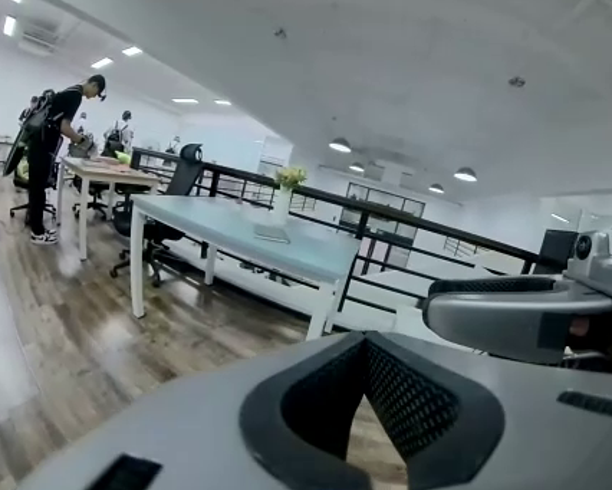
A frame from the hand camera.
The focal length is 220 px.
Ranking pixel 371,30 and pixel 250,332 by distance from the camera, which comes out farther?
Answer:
pixel 371,30
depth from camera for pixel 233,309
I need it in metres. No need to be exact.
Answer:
1.7
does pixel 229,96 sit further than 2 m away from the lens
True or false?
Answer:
true
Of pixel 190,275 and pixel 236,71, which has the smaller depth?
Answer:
pixel 190,275
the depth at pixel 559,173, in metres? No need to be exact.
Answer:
2.0
